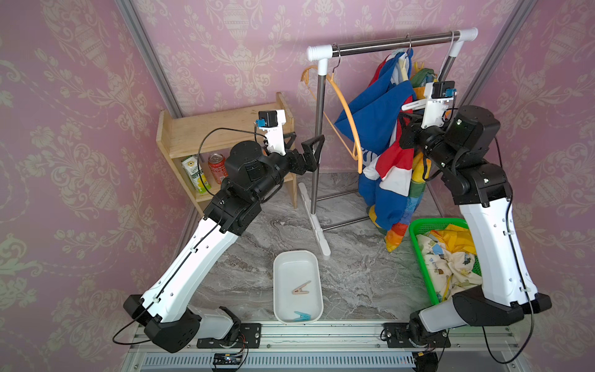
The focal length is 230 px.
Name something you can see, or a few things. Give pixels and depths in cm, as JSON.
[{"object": "white clothespin", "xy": [282, 288], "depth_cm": 85.2}, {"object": "blue clothespin", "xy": [302, 317], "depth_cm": 78.8}, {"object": "pink clothespin", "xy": [298, 290], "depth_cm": 83.8}, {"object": "white plastic tray", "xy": [298, 285], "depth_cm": 85.2}]
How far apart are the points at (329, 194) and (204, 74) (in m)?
0.71
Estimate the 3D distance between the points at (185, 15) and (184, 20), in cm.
1.9
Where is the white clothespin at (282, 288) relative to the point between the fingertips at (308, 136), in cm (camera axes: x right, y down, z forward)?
-9.0, 49.3, 29.0
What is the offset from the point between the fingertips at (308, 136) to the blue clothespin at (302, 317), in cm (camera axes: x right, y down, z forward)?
-1.3, 56.4, 22.6
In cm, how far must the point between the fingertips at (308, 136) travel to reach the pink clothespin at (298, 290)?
56.7
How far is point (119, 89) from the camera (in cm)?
69.6
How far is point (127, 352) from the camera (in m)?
0.73
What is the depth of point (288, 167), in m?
0.50
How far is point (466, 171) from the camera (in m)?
0.41
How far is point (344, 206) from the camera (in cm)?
109.3
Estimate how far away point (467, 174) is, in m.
0.40
